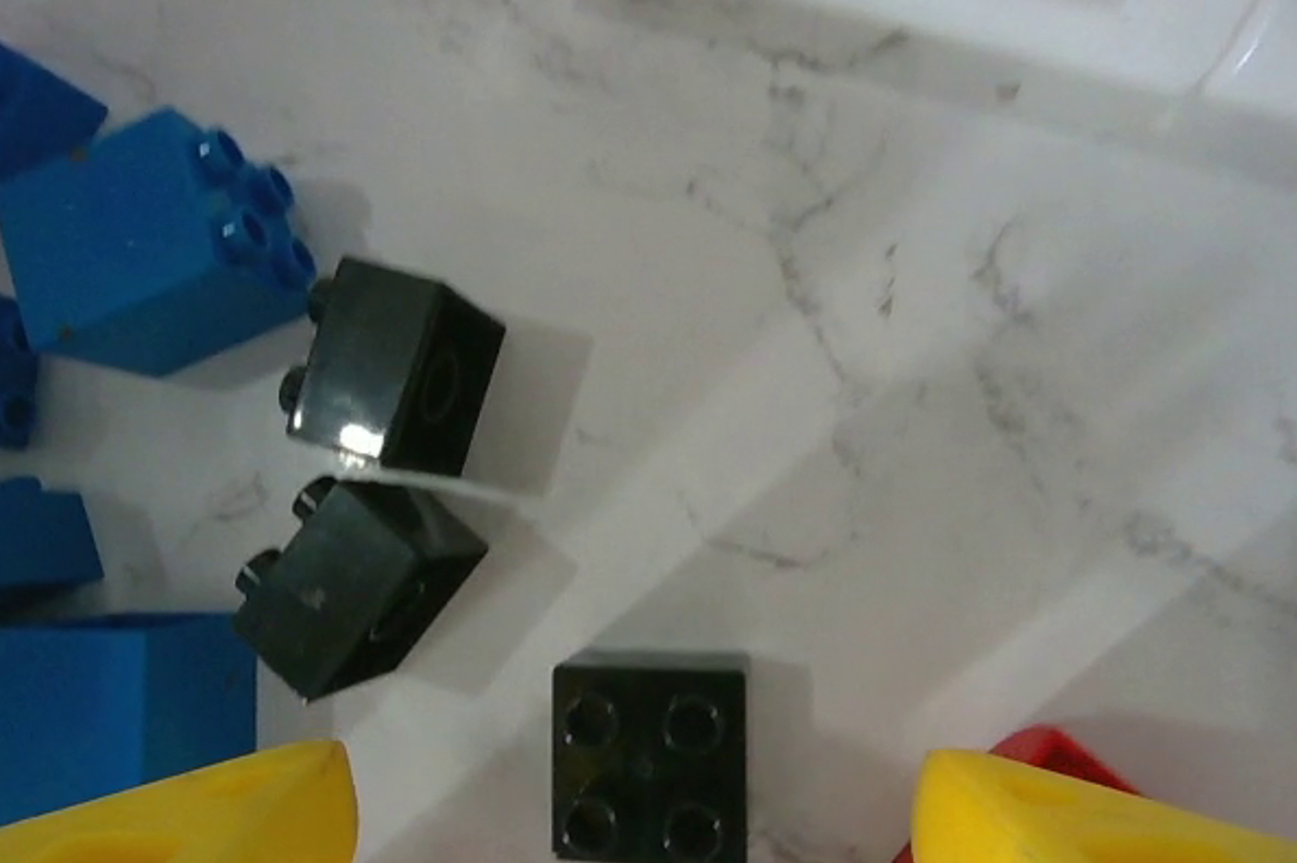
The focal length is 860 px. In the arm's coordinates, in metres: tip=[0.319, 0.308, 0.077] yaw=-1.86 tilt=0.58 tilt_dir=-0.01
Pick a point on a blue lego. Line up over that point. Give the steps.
Blue lego: pixel (158, 256)
Going straight down, the gripper lands at: (683, 725)
Gap right in the image: about -0.088 m
Gap up in the image: about 0.077 m
Image right, in the arm's axes = (cos(yaw), sin(yaw)) = (cos(-1.86), sin(-1.86)) = (-0.285, -0.958)
Image up, in the arm's axes = (-sin(yaw), cos(yaw)) = (0.958, -0.285)
Move = gap right * image right + gap up * image up = -0.088 * (-0.285, -0.958) + 0.077 * (0.958, -0.285) = (0.099, 0.062) m
Target = tip + move = (0.319, 0.308) + (0.099, 0.062) = (0.418, 0.370) m
Distance to move = sqrt(0.099^2 + 0.062^2) = 0.117 m
Already lined up (within 0.02 m)? 0.117 >= 0.02, so no
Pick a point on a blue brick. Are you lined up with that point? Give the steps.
Blue brick: pixel (103, 705)
Going straight down, the gripper lands at: (683, 725)
Gap right in the image: about -0.095 m
Gap up in the image: about 0.002 m
Image right, in the arm's axes = (cos(yaw), sin(yaw)) = (cos(-1.86), sin(-1.86)) = (-0.285, -0.958)
Image up, in the arm's axes = (-sin(yaw), cos(yaw)) = (0.958, -0.285)
Move = gap right * image right + gap up * image up = -0.095 * (-0.285, -0.958) + 0.002 * (0.958, -0.285) = (0.029, 0.090) m
Target = tip + move = (0.319, 0.308) + (0.029, 0.090) = (0.348, 0.398) m
Distance to move = sqrt(0.029^2 + 0.090^2) = 0.095 m
Lined up (within 0.02 m)? 0.095 >= 0.02, so no
